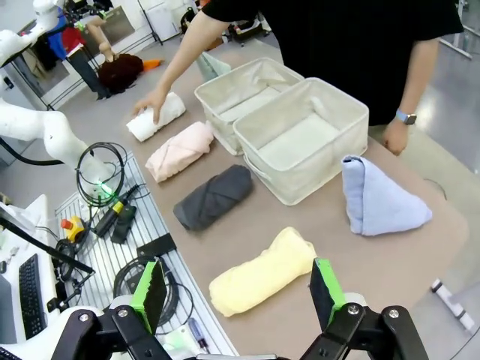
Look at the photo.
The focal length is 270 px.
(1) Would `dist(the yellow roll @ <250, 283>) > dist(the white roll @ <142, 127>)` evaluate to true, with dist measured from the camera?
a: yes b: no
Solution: b: no
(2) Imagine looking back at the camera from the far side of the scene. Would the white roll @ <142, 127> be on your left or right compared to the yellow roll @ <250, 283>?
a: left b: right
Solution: b: right
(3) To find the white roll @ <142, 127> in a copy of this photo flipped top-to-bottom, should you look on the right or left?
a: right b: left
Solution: b: left
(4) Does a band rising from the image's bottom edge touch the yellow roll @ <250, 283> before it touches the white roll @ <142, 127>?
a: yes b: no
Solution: a: yes
